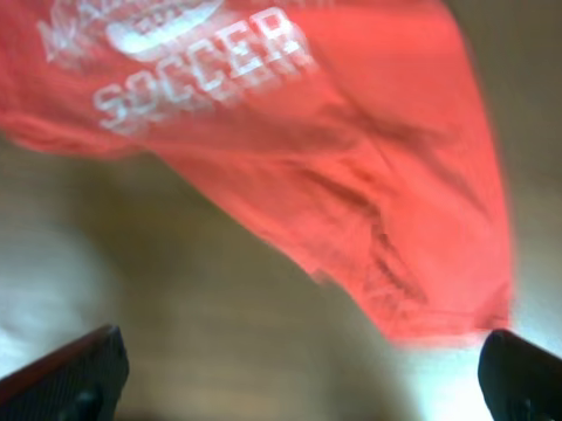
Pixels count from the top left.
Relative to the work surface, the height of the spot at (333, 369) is 0.0cm.
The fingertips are 33.2cm off the work surface.
